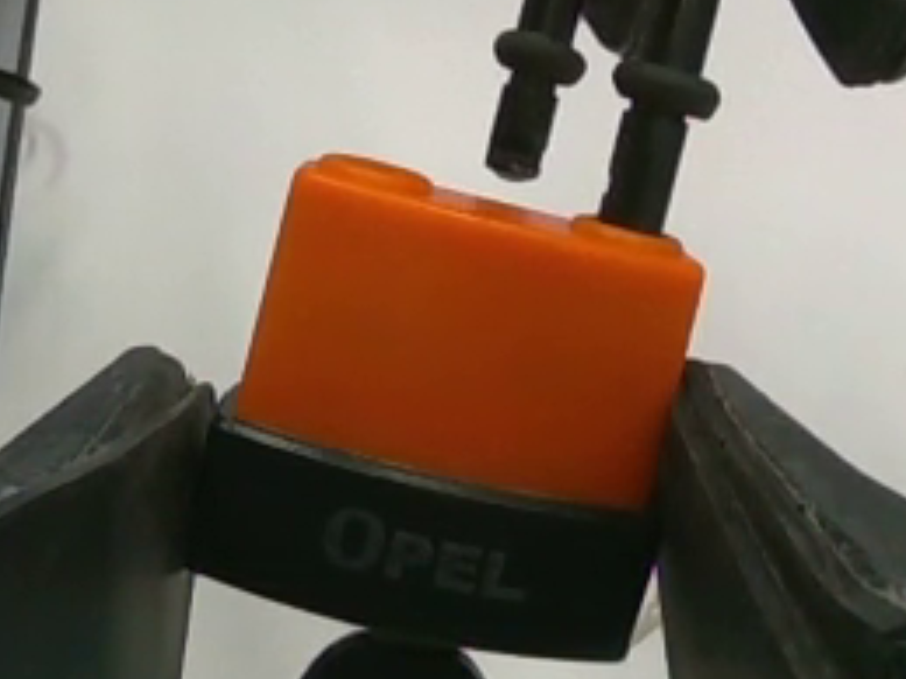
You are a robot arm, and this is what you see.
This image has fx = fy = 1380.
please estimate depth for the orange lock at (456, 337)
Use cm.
Approximately 13.0cm

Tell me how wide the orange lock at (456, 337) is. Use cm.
Approximately 2.7cm

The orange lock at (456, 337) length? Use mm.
Approximately 40mm

